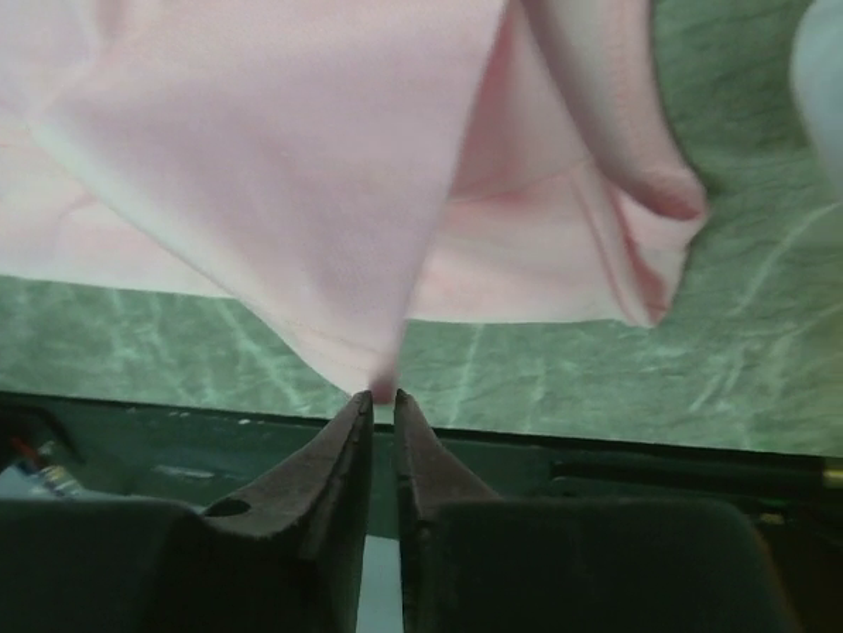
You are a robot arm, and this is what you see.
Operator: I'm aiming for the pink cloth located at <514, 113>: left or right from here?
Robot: right
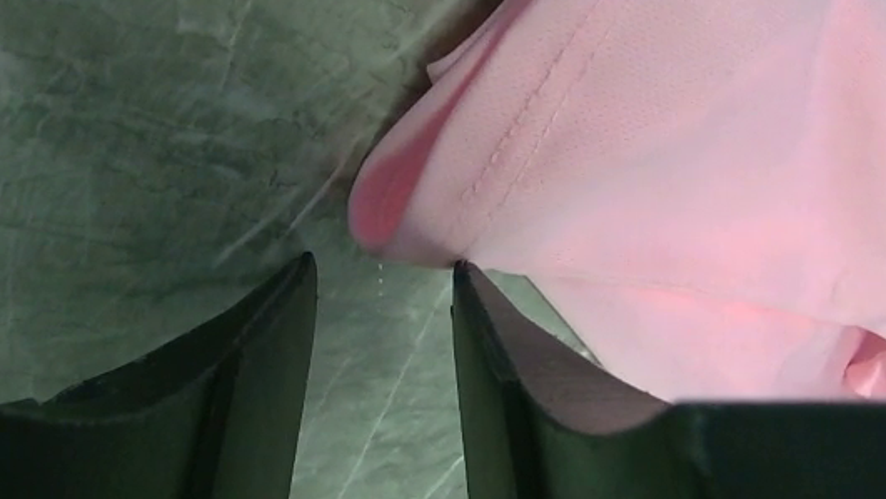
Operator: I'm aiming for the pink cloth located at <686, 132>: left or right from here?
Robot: right
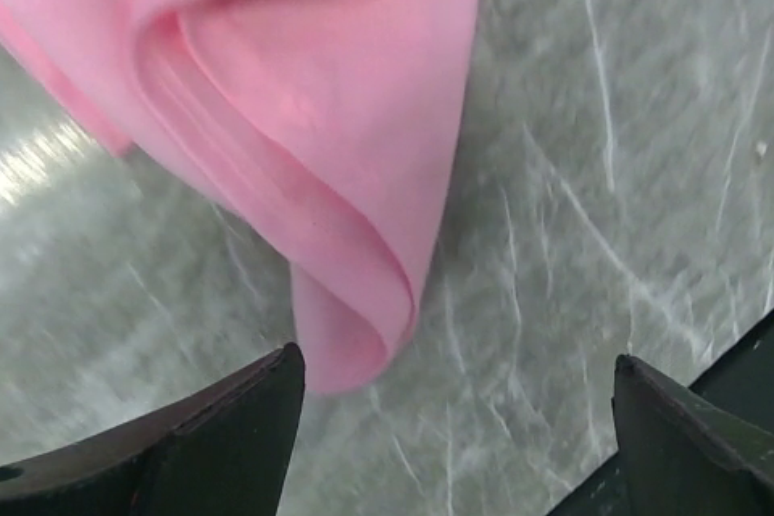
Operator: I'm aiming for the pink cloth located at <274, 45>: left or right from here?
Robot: left
